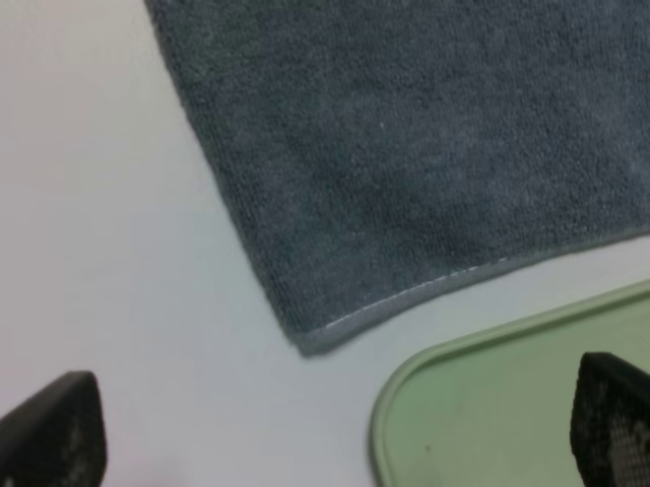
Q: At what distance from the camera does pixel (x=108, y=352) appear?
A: 22.2 cm.
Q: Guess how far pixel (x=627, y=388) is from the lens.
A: 9.6 cm.
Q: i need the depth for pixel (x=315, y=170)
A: 21.9 cm.
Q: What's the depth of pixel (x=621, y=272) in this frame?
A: 25.4 cm.
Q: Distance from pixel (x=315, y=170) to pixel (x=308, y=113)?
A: 2.0 cm.
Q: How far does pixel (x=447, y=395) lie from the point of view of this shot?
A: 24.3 cm.
